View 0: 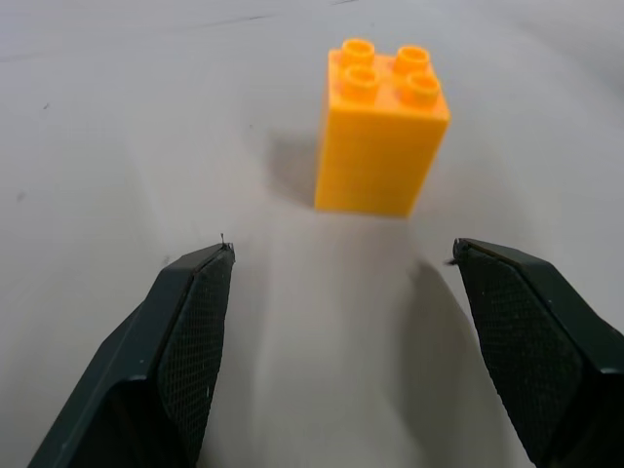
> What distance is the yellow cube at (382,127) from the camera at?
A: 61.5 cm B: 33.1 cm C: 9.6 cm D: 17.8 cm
C
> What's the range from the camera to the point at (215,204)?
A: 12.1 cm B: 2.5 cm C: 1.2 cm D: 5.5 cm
A
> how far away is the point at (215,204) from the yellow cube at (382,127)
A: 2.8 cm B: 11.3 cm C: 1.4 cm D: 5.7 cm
D
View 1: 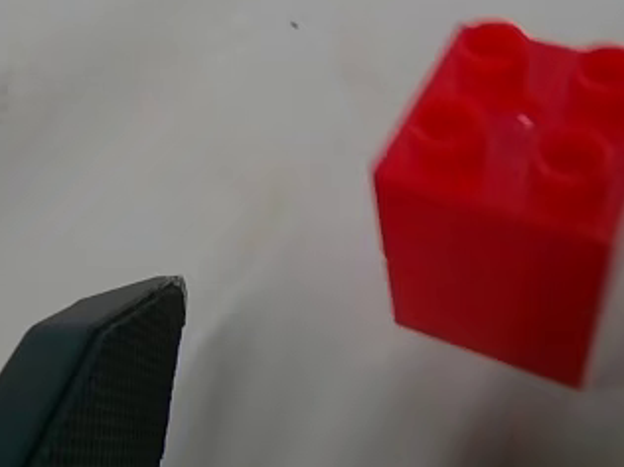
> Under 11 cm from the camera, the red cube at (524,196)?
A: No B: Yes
B
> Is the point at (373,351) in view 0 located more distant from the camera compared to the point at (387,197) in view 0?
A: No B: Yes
A
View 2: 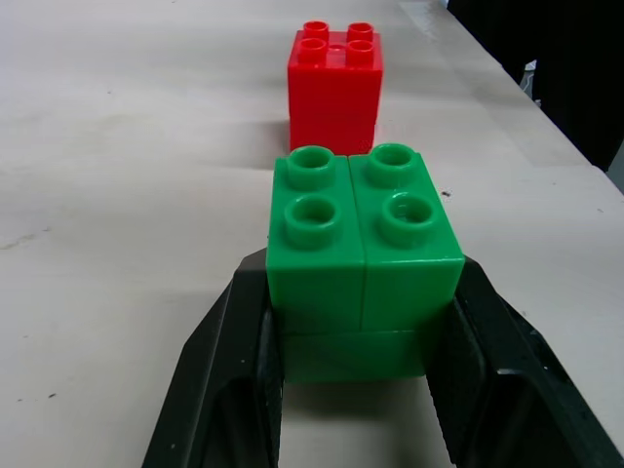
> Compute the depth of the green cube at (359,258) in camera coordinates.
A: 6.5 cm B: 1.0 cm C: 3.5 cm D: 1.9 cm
A
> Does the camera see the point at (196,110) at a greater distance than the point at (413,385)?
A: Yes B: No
A
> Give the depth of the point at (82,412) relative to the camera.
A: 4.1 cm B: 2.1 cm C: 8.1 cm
C
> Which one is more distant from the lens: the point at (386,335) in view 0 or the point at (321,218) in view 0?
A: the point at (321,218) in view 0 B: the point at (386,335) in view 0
A
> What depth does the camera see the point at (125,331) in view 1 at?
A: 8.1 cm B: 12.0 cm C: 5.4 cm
A
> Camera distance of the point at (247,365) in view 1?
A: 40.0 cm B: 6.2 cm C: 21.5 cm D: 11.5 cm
D
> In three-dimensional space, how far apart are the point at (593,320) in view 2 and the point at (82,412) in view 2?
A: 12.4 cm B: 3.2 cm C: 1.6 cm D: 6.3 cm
A
